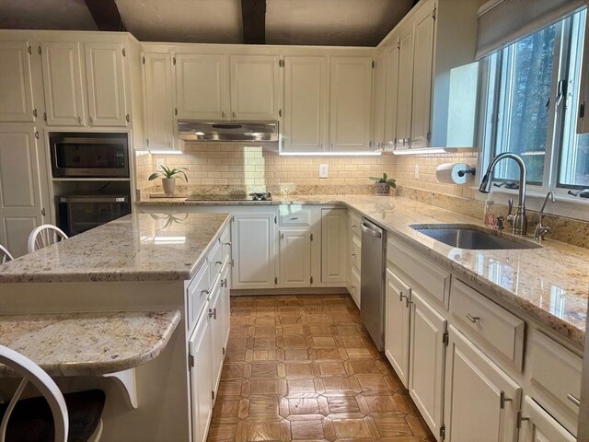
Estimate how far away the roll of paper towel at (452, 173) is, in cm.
257.6
